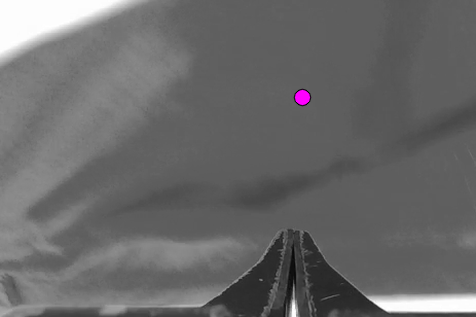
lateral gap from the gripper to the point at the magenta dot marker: Right 0.4 centimeters
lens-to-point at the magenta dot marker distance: 16.5 centimeters
